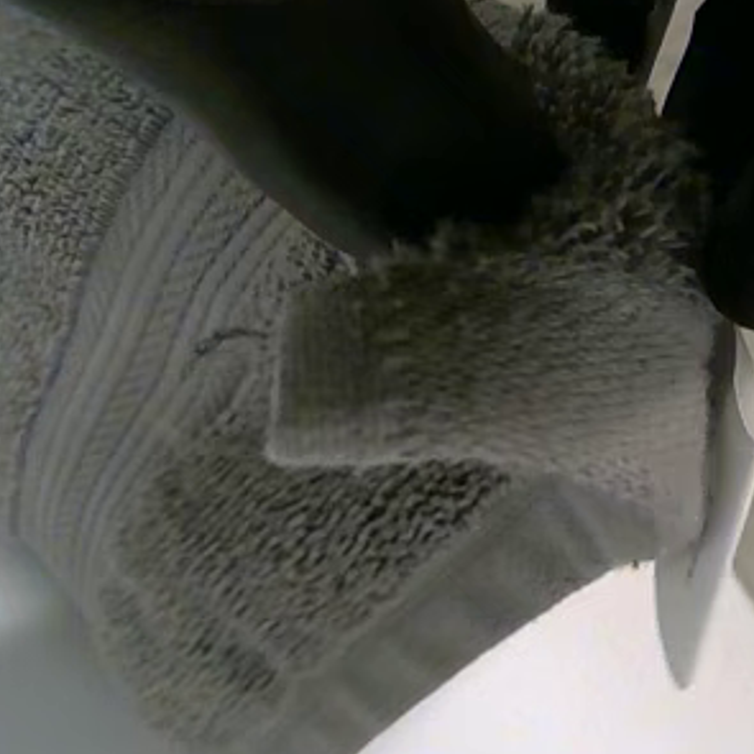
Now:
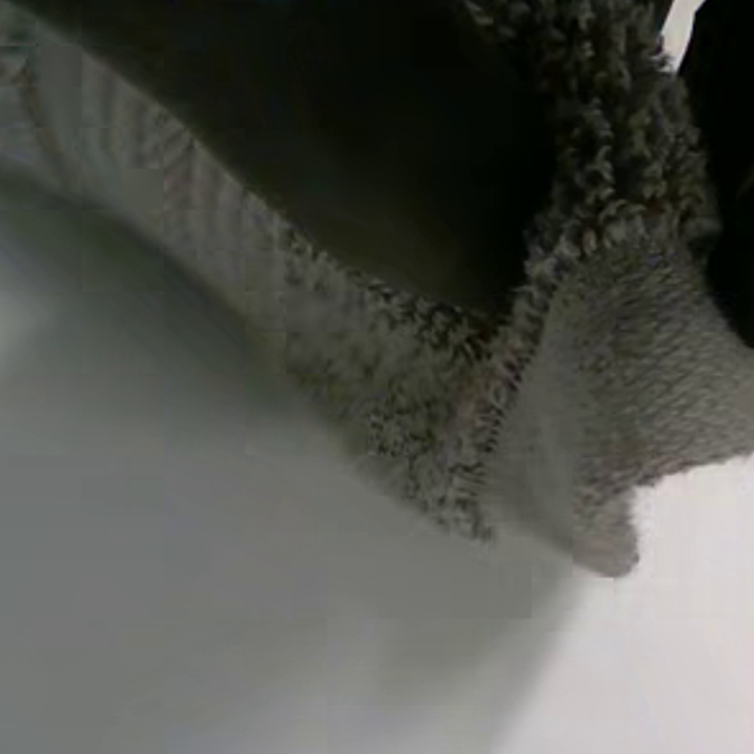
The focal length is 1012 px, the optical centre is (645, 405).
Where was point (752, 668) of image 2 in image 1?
out of view
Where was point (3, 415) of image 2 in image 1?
out of view
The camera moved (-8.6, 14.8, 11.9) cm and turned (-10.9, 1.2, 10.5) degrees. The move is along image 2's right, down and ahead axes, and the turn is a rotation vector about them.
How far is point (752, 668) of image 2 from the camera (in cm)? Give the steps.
Match in image 1: out of view, so can't triangulate
Depth ~ 28.4 cm
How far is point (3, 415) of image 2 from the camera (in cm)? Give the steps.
Match in image 1: out of view, so can't triangulate
Depth ~ 15.3 cm
